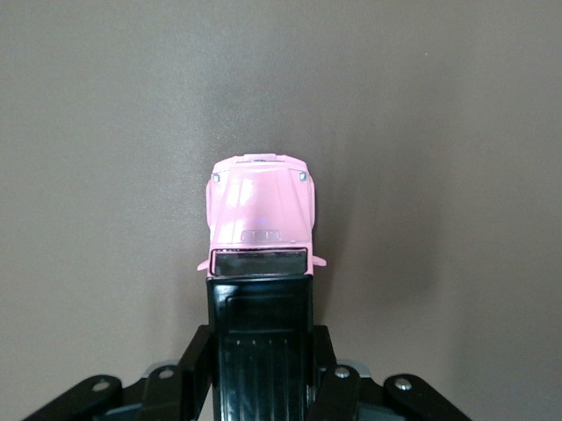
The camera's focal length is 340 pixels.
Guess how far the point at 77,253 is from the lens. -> 176mm
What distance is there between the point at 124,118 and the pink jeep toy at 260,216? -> 88mm
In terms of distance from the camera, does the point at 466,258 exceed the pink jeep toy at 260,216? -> yes
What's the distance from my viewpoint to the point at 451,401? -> 194mm
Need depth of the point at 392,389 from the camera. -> 104mm
